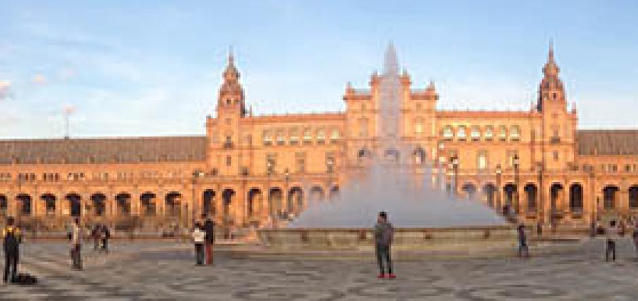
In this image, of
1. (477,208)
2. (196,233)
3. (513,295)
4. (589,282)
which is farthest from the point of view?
(477,208)

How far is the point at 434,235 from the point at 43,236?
40774mm

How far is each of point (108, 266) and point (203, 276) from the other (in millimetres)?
5871

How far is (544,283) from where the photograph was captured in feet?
58.6

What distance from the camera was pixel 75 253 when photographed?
23.6 meters

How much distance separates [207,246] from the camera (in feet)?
81.0

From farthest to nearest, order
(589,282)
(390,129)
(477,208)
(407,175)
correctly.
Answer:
1. (390,129)
2. (407,175)
3. (477,208)
4. (589,282)

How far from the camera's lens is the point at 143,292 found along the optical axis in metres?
17.1

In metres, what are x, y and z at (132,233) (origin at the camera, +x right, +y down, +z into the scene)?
(-12.38, 5.50, 55.65)

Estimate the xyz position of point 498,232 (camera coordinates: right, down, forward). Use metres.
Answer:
(6.11, 2.78, 28.81)

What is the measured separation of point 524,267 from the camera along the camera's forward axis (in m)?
22.7

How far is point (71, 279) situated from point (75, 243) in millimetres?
2971

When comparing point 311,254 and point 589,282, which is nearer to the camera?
point 589,282

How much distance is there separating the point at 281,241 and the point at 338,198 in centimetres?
1062

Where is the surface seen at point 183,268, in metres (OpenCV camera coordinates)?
(-3.87, 3.36, 23.99)

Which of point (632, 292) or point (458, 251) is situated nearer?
point (632, 292)

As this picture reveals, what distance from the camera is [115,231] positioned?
6848 centimetres

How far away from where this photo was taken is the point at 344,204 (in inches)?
1451

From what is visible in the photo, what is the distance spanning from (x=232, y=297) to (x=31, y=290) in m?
5.03

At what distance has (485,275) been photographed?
2006 cm

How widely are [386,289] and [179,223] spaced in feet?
183

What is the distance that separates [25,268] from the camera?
2506 centimetres

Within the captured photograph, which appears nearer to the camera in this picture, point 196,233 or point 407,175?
point 196,233
